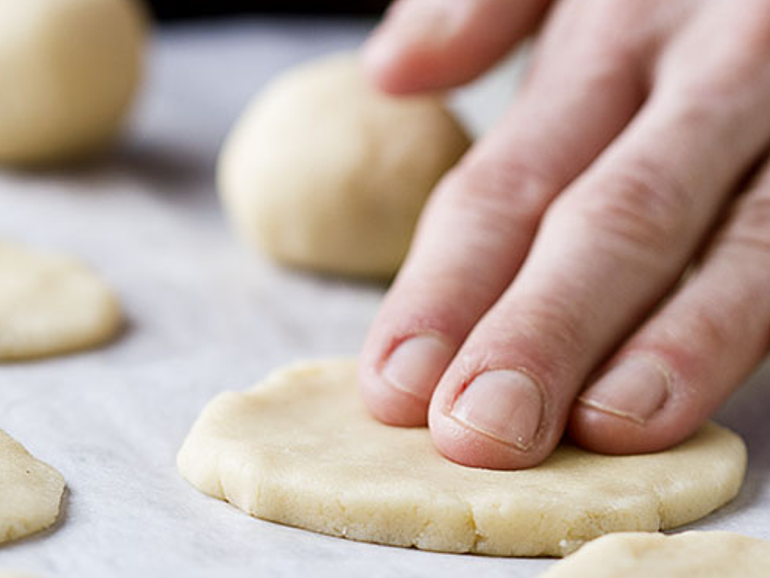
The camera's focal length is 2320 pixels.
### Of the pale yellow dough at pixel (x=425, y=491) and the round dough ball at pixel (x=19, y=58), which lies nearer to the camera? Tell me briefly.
the pale yellow dough

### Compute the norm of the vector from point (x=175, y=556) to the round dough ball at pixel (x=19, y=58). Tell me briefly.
Somewhere around 0.177 m.

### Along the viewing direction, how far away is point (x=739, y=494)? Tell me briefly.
Roughly 0.300 m.

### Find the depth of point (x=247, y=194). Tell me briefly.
The camera is 0.386 m from point (x=247, y=194).

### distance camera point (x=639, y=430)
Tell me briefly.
Around 0.297 m.

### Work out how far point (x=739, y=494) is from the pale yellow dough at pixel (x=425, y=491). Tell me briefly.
About 0.046 m.

